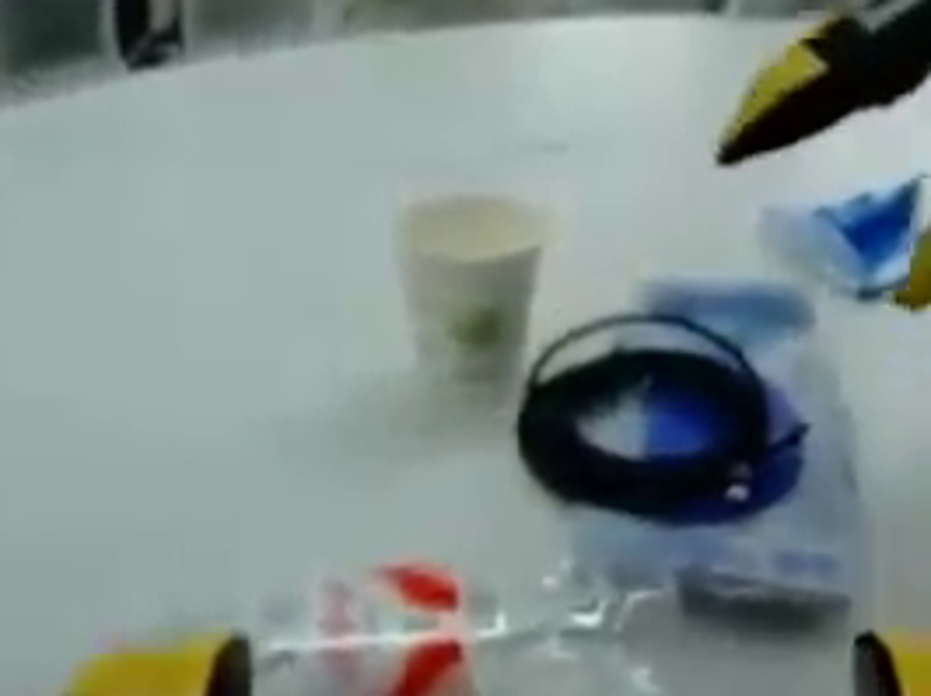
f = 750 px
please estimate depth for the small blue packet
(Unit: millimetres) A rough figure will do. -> 499 millimeters
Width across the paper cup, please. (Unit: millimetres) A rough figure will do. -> 60 millimeters
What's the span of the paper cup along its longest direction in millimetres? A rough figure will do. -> 88 millimeters
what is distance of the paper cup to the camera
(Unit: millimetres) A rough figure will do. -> 320 millimeters
